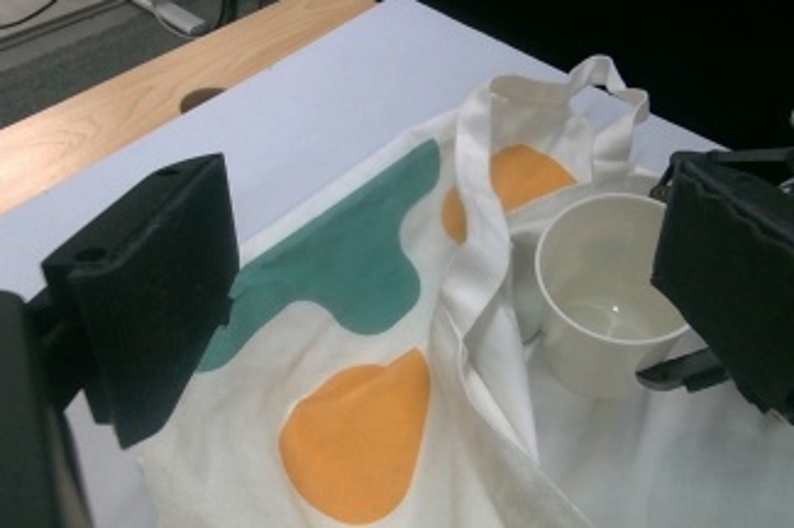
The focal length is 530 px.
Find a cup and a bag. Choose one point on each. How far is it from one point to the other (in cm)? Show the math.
Cup: at (611, 231), depth ~ 27.7 cm
Bag: at (353, 421), depth ~ 25.9 cm
Offset in the image plane ~ 16.3 cm
Depth offset = 27.7 - 25.9 = 1.8 cm
Total distance = sqrt(offset in the image plane**2 + depth offset**2) = sqrt(16.3**2 + 1.8**2) = 16.4 cm
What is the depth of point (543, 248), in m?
0.261
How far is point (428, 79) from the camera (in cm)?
47.6
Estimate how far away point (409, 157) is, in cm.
34.6
